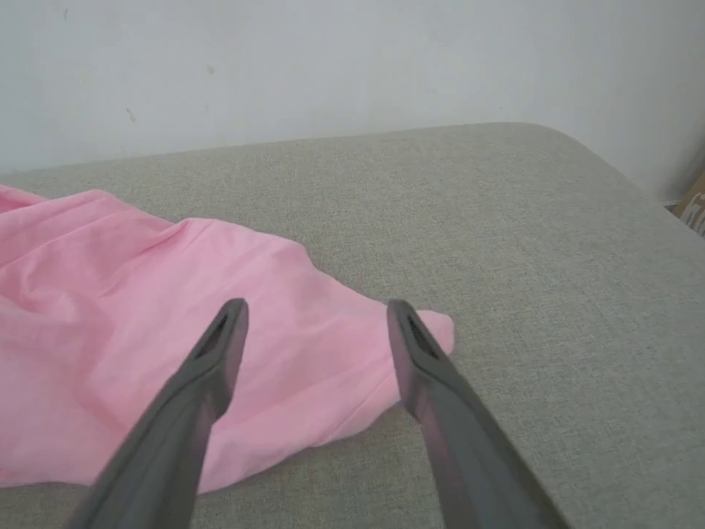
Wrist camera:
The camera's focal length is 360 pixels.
(1) Figure out the depth difference between the point at (261, 34) and the closer point at (280, 261)
Measure in mm. Answer in a sentence.
Solution: The point at (261, 34) is more remote from the camera than the point at (280, 261) by 252 mm.
(2) depth of the point at (261, 338)
Measure in mm. Answer in a sentence.
Solution: Measured from the camera, the point at (261, 338) is 168 mm away.
(3) What depth does the camera see the point at (600, 422) at, in mm? Answer in a sentence.
Solution: The image puts the point at (600, 422) at a depth of 197 mm.
(4) depth check: the point at (277, 95) vs the point at (176, 265), which is farther
Answer in a sentence.
Solution: Between the point at (277, 95) and the point at (176, 265), the object deeper in the scene is the point at (277, 95).
(5) is the point at (631, 419) closer than 490 mm to the camera
Solution: Yes.
